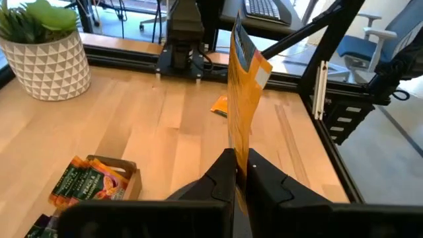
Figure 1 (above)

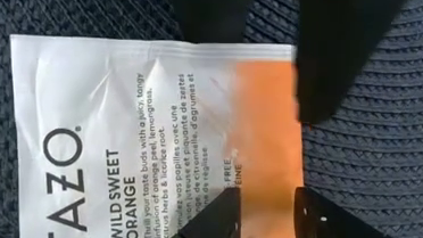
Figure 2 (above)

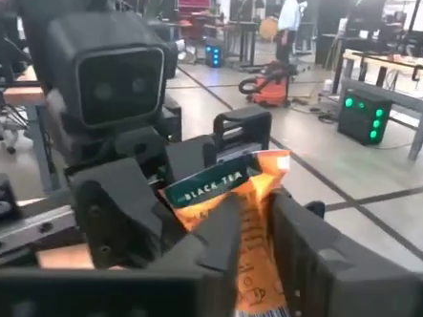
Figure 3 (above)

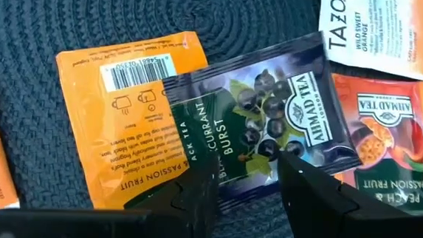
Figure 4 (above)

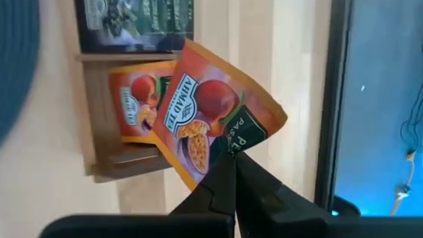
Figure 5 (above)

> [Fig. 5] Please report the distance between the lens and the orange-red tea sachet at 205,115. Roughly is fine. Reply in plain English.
0.12 metres from the camera.
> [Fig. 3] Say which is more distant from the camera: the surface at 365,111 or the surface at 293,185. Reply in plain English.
The surface at 365,111, it's more distant.
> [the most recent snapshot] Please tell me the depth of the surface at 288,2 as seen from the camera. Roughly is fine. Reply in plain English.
That's 0.30 metres.
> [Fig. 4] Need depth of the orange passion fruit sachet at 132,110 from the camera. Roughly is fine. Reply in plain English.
0.11 metres or so.
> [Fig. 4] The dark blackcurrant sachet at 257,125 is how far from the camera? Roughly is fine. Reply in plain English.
It's about 0.12 metres away.
